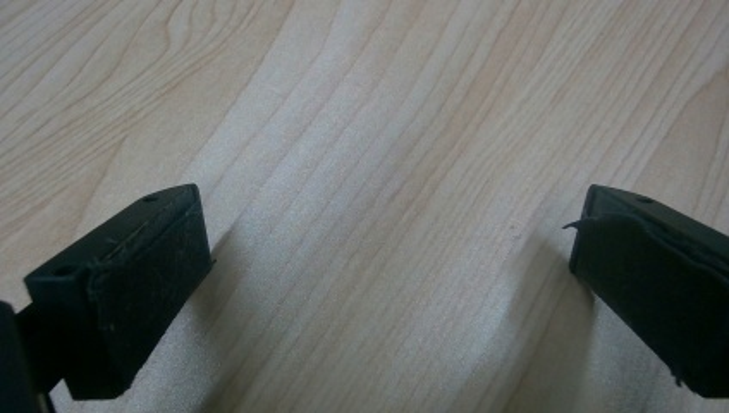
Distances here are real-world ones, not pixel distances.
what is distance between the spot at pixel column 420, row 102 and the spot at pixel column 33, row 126 11.7 centimeters.
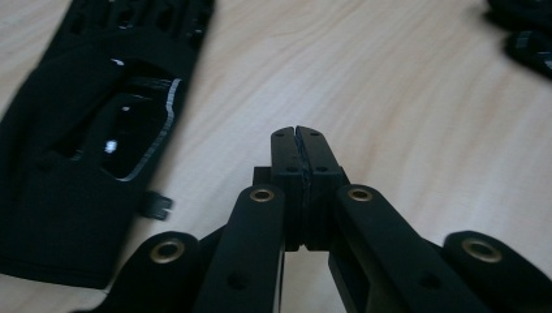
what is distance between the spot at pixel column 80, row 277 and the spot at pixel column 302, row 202 11.2 centimeters.
